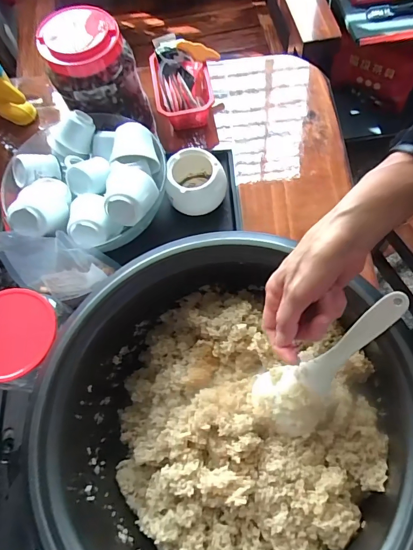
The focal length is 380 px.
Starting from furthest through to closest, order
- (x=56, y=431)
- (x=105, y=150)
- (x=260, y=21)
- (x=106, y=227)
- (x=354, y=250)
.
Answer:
(x=260, y=21) > (x=105, y=150) > (x=106, y=227) > (x=56, y=431) > (x=354, y=250)

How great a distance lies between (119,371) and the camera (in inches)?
18.76

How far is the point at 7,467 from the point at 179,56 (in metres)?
0.653

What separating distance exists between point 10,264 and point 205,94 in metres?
0.420

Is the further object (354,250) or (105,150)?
(105,150)

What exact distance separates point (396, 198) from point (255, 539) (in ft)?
1.156

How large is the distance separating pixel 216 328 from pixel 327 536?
23.1 centimetres

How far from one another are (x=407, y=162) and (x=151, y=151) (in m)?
0.366

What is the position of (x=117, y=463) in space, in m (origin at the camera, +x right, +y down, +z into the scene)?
(-0.104, 0.223, 0.456)

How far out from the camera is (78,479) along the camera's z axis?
0.389m

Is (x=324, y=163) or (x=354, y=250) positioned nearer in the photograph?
(x=354, y=250)

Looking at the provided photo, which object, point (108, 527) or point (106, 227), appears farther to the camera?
point (106, 227)

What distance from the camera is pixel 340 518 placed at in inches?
13.87

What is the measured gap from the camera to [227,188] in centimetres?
61.1

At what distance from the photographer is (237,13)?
100.1cm

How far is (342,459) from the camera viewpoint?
14.57 inches

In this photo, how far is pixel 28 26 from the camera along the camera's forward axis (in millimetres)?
849

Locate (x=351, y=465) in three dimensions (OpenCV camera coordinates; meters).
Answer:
(0.149, 0.195, 0.369)

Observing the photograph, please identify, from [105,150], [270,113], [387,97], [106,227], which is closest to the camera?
[106,227]

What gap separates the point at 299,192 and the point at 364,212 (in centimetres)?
31.9

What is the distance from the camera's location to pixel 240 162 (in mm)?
966

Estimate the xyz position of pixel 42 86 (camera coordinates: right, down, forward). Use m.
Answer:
(-0.301, -0.350, 0.732)

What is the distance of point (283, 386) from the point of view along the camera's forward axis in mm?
366
